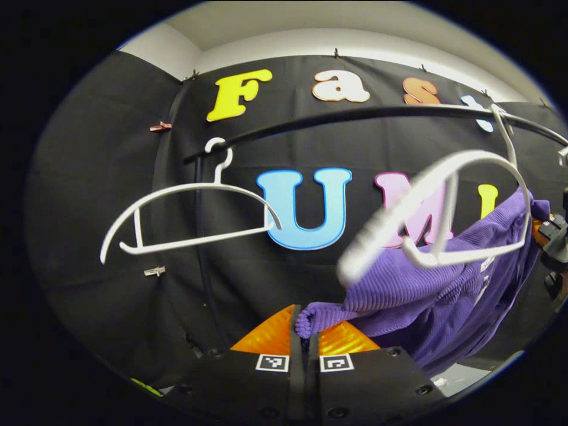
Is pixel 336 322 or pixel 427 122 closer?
pixel 336 322

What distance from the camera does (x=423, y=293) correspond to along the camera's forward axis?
3.84 inches

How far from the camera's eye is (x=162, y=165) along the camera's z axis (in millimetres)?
717

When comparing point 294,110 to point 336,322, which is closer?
point 336,322

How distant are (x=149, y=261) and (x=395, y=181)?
97.2cm

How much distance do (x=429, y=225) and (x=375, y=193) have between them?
0.237 metres

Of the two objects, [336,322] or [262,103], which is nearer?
[336,322]

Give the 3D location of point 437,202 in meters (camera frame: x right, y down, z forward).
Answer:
(0.522, -0.046, 0.490)

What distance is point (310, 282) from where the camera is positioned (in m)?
0.582

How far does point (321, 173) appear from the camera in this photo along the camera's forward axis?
1.929ft

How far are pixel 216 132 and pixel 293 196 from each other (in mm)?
469

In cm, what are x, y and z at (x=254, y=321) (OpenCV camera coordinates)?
(-12.7, 47.7, 62.0)

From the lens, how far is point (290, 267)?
0.596 m

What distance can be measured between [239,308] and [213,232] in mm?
345

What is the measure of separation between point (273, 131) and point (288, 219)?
0.403 meters

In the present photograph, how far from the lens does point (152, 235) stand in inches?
26.03

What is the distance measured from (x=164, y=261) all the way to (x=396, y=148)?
1061 millimetres

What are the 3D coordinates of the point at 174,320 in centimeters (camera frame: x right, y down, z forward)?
(-51.6, 54.2, 62.1)

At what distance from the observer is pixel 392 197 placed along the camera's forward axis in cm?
53.3

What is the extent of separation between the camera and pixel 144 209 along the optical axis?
25.14 inches

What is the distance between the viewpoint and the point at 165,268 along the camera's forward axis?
0.672 m
